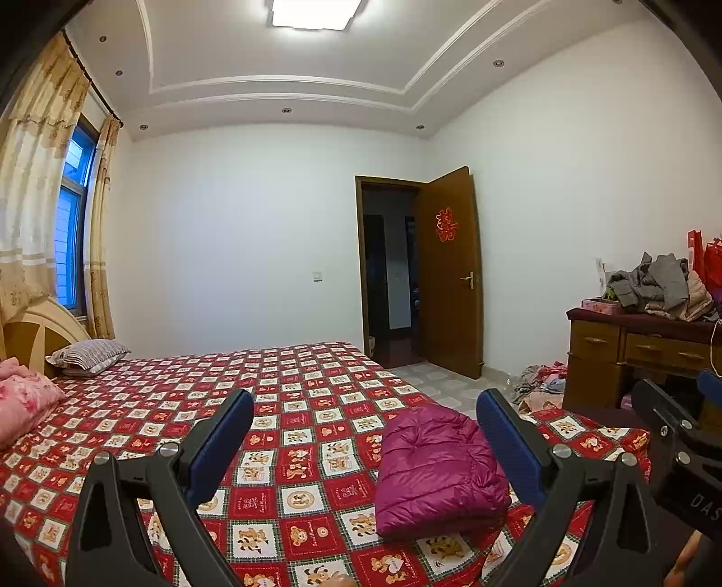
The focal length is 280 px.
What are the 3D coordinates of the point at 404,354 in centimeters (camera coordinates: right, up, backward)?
(52.5, -57.1, -359.5)

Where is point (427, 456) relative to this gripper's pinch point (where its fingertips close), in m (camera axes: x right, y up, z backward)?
(0.113, -0.227, -0.310)

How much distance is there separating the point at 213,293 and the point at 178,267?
1.423ft

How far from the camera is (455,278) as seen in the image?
8.723 feet

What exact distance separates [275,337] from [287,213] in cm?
117.5

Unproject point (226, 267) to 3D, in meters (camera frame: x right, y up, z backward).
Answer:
(-1.245, 0.396, -2.278)

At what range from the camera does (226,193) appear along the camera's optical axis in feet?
7.269

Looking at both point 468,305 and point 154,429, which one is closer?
point 154,429

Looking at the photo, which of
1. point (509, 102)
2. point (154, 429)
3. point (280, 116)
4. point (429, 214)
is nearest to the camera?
point (154, 429)

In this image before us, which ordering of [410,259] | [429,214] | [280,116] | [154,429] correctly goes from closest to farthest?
[154,429]
[280,116]
[429,214]
[410,259]

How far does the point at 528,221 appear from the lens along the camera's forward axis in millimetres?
1800

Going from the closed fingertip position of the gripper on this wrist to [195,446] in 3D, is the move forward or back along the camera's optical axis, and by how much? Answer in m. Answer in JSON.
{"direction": "back", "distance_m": 0.053}

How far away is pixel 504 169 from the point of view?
75.51 inches

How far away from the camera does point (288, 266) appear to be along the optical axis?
8.211 ft

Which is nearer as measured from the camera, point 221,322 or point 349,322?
point 221,322

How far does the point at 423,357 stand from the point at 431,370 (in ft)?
1.591

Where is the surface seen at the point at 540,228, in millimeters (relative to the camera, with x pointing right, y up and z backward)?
(1314, 613, -1697)

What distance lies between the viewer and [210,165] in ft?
6.961

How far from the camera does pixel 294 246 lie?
2510 millimetres

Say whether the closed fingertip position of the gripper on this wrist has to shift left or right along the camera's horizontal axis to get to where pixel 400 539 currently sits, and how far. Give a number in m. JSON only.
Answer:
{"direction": "right", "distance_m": 0.056}

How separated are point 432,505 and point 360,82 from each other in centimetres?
287.7

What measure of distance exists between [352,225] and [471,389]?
6.316ft

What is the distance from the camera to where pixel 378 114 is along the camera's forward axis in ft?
7.890

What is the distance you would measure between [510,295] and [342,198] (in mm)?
1842

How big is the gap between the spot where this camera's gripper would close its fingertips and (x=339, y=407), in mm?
747

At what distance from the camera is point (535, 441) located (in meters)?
0.083

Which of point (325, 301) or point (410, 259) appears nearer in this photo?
point (325, 301)
